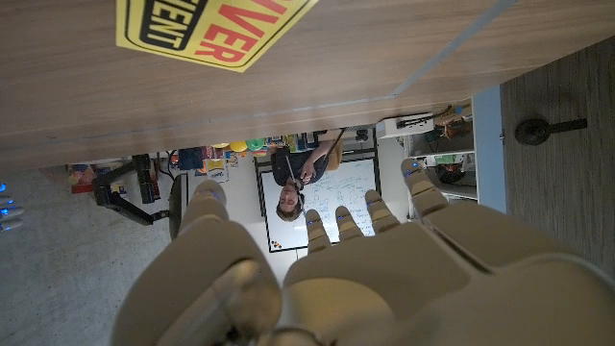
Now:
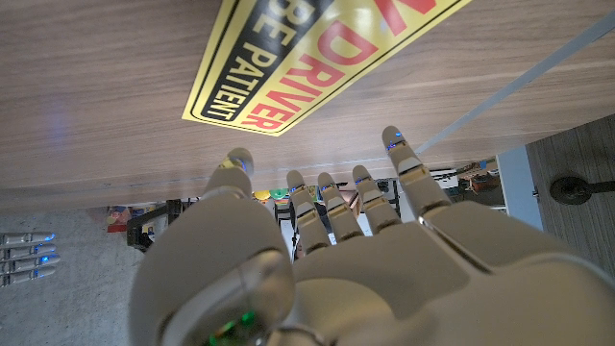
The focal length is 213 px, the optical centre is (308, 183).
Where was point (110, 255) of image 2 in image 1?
[81, 216]
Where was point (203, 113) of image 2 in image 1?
[142, 38]
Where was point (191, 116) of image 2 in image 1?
[128, 42]
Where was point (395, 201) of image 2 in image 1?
[373, 150]
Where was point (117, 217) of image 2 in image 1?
[80, 177]
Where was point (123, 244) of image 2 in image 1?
[93, 205]
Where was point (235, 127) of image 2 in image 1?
[189, 59]
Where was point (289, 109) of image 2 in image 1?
[250, 33]
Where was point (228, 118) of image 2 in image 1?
[176, 46]
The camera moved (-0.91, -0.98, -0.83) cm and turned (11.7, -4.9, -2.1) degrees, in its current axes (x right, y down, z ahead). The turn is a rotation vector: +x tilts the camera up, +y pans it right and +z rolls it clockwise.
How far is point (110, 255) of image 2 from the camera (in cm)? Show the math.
Same point in image 1: (81, 216)
Lens distortion: small, but non-square pixels can throw off triangulation
Depth by eye ≈ 109.7 cm
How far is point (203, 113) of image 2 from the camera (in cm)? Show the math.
Same point in image 1: (142, 38)
Lens distortion: small, but non-square pixels can throw off triangulation
Depth by eye ≈ 19.5 cm
